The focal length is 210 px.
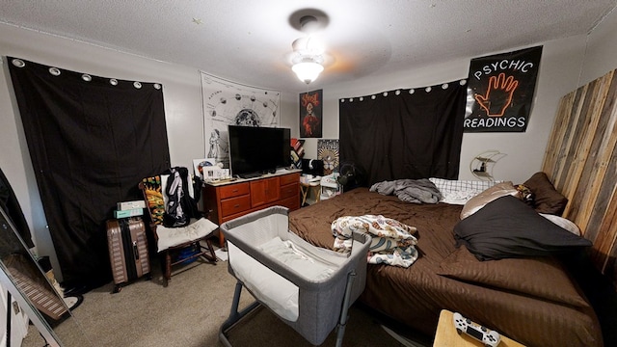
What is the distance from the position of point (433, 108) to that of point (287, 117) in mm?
2447

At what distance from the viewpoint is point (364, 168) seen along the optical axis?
3.35 meters

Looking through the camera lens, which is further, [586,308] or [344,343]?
[344,343]

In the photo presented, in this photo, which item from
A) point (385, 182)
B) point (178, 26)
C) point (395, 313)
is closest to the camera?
point (395, 313)

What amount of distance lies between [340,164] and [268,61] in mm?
1967

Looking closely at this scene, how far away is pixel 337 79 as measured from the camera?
323 centimetres

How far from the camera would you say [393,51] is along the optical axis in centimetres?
217

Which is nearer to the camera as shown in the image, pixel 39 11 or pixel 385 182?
pixel 39 11

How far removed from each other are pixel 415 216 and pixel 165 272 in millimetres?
2559

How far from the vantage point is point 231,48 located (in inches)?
81.7

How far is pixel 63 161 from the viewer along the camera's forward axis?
183 centimetres

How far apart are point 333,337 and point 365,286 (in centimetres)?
46

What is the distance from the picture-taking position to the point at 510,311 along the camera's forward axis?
0.96 m

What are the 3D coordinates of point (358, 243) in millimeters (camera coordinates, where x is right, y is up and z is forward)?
(286, -402, 1188)

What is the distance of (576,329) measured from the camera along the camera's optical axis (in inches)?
33.6

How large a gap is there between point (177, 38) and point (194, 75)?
2.85ft

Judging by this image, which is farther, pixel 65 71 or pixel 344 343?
pixel 65 71

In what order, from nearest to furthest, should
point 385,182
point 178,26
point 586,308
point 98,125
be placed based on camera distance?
point 586,308 < point 178,26 < point 98,125 < point 385,182

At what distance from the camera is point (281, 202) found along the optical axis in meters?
3.42

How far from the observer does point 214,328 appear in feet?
5.00

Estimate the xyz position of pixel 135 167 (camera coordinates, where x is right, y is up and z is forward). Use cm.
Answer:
(-186, 7, 222)

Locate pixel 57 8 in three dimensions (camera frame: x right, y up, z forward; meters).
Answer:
(-1.72, 1.14, 1.42)

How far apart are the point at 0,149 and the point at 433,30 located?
143 inches
